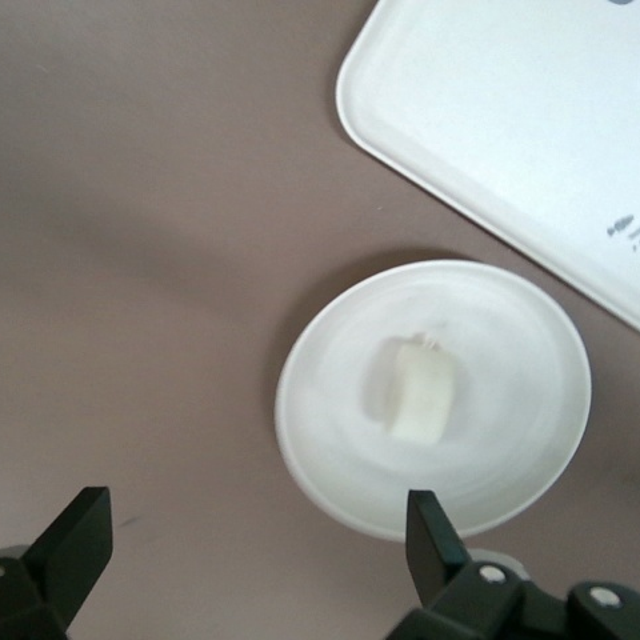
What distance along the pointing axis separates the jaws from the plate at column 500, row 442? about 19.5 centimetres
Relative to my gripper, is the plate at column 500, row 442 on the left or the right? right
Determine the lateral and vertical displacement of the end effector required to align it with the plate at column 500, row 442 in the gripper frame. right by 15.7 centimetres and down by 3.7 centimetres
